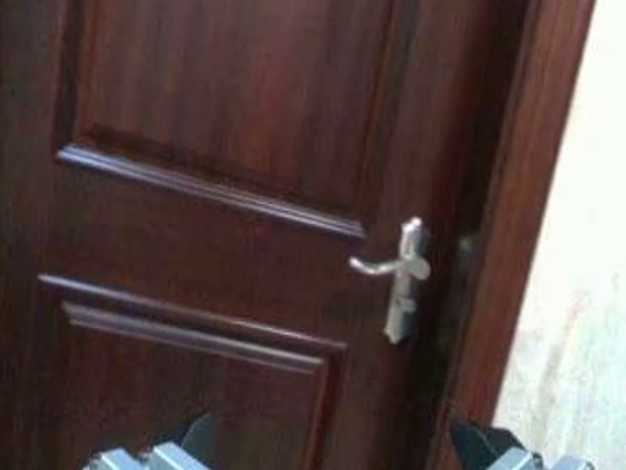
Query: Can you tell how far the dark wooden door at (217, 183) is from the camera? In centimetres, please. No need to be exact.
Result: 79 centimetres.
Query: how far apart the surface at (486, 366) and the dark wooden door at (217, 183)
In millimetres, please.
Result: 439 millimetres.
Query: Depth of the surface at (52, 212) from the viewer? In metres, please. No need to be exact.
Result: 0.76 metres.
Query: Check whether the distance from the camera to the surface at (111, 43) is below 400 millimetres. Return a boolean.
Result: False
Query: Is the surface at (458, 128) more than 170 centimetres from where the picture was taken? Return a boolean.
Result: False
